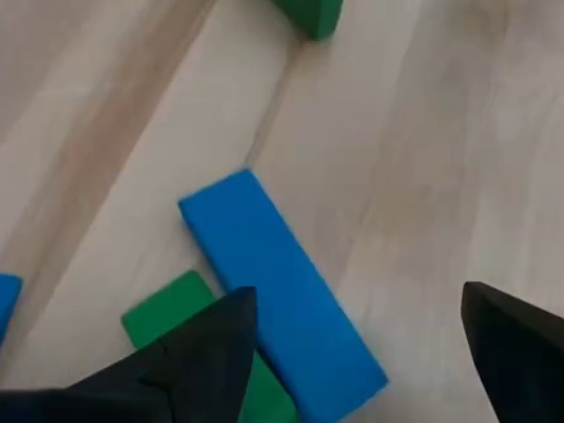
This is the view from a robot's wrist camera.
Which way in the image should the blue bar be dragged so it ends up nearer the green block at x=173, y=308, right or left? left
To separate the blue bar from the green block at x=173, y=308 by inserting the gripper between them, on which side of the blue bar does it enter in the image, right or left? left
